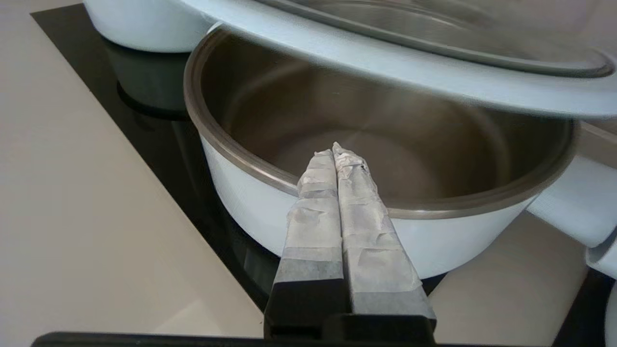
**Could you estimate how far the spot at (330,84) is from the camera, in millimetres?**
387 mm

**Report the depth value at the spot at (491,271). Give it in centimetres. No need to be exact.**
26 cm

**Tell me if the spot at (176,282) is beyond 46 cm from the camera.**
No

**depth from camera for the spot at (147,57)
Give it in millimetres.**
484 mm

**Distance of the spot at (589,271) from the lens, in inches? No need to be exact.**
10 in

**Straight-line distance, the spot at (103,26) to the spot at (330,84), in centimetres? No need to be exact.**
39 cm

